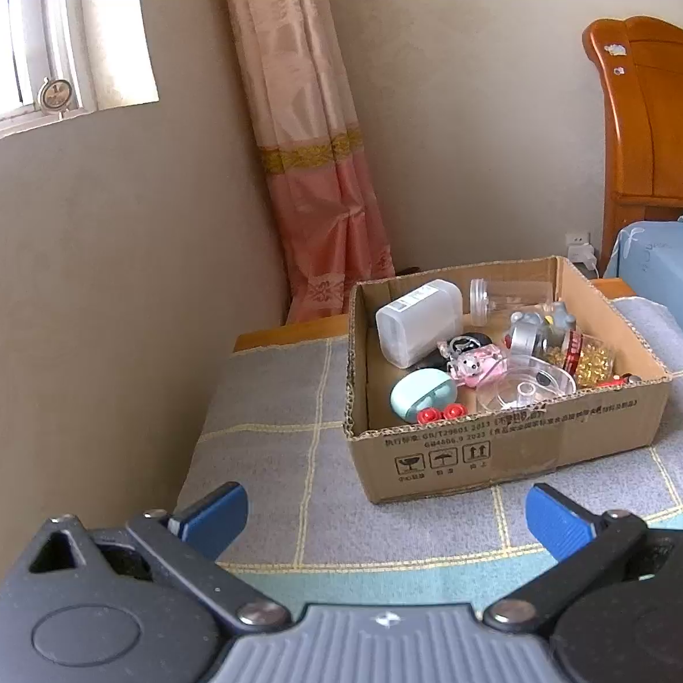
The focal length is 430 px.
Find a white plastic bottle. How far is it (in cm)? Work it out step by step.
Location: (422, 319)
Edges: (380, 345), (461, 299)
Span in pixels = √((461 - 380)² + (345 - 299)²) = 93 px
Real span ≈ 9.5 cm
Depth = focal length × real span / span in pixels = 430 × 9.5 / 93 = 43.9 cm
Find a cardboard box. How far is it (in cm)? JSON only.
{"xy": [403, 461], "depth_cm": 29.9}
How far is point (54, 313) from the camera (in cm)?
28.9
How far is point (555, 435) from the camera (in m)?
0.297
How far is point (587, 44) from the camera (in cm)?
81.5
